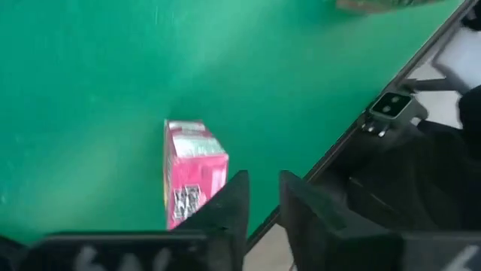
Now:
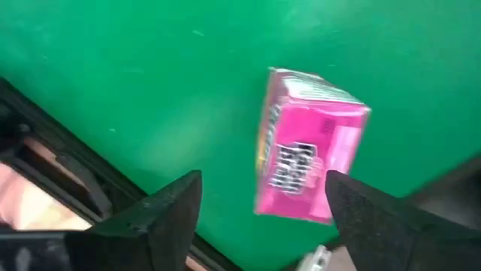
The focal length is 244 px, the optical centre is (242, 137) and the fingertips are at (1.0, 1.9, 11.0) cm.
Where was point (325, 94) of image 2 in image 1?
[200, 149]
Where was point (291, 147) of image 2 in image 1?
[183, 191]
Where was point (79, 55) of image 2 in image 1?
out of view
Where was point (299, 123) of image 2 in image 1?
[185, 174]
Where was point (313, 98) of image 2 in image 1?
[191, 156]
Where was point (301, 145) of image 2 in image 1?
[189, 189]
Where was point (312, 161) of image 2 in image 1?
[199, 198]
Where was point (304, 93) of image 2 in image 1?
[186, 151]
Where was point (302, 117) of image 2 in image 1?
[187, 169]
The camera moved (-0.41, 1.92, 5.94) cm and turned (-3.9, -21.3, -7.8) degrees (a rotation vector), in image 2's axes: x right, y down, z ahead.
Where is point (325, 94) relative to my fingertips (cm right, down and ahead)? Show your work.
Same point in image 1: (200, 149)
Lens distortion: small
Corrected for the turn = (200, 149) rotated by (3.9, 21.3, 7.8) degrees = (291, 133)
Shift in y = 133 - 94 = 39 px
Pixels from centre = 133 - 137 = -4 px
Depth = (focal length × move down - pixels from centre × move ahead) / shift = (244 × 1.92 - (-4) × 5.94) / 39 = (468.48 - (-23.76)) / 39 = 492.24 / 39 = 12.6 cm
Right of the camera = (x - centre x) × depth / focal length = (325 - 242) × 12.6 / 244 = 4.3 cm
Down from the camera = (y - centre y) × depth / focal length = (94 - 137) × 12.6 / 244 = -2.2 cm
From the fingertips = (right, down, depth) - fingertips = (4.3, -2.2, 12.6) - (1.0, 1.9, 11.0) = (3.3, -4.1, 1.6) cm
If I closed now, would that point be between the fingertips? no
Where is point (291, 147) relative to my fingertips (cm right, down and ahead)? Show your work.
Same point in image 1: (183, 191)
Lens distortion: small
Corrected for the turn = (183, 191) rotated by (3.9, 21.3, 7.8) degrees = (269, 171)
Shift in y = 171 - 147 = 24 px
Pixels from centre = 171 - 137 = 34 px
Depth = (focal length × move down - pixels from centre × move ahead) / shift = (244 × 1.92 - 34 × 5.94) / 24 = (468.48 - 201.96) / 24 = 266.52 / 24 = 11.1 cm
Right of the camera = (x - centre x) × depth / focal length = (291 - 242) × 11.1 / 244 = 2.2 cm
Down from the camera = (y - centre y) × depth / focal length = (147 - 137) × 11.1 / 244 = 0.5 cm
From the fingertips = (right, down, depth) - fingertips = (2.2, 0.5, 11.1) - (1.0, 1.9, 11.0) = (1.2, -1.4, 0.1) cm
If I closed now, would that point be between the fingertips? maybe
